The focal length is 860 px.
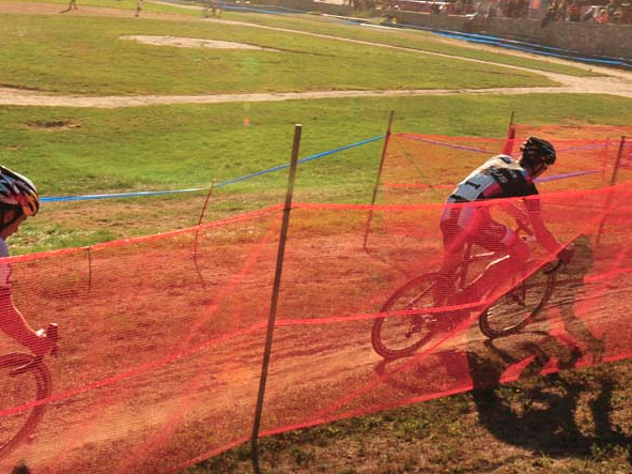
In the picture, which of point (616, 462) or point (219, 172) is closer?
point (616, 462)

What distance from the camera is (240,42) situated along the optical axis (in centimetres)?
3860

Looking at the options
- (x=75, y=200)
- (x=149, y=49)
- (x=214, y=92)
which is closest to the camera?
(x=75, y=200)

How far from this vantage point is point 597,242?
971 cm

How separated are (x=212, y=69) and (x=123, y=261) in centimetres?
2290

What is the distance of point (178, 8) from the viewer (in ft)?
198

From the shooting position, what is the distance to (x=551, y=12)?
4947 centimetres

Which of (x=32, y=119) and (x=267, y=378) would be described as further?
(x=32, y=119)

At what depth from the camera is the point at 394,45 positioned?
43.5m

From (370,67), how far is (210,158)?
1745cm

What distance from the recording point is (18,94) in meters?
22.3

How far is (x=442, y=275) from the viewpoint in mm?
8113

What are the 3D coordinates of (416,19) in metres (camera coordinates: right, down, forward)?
(6.53, -14.33, 57.50)

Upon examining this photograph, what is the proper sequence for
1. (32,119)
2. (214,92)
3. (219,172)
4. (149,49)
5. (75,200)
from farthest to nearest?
(149,49) → (214,92) → (32,119) → (219,172) → (75,200)

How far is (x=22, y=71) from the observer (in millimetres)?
25599

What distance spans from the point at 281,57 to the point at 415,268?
89.7ft

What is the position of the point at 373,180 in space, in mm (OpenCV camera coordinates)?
(1063, -1078, 16491)

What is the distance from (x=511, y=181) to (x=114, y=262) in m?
3.83

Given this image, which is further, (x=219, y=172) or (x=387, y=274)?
(x=219, y=172)

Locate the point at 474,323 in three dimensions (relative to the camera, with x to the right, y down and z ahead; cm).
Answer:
(159, 88, 906)

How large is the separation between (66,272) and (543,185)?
11806 millimetres

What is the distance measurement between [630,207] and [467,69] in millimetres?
27010

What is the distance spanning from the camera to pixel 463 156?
16832 mm
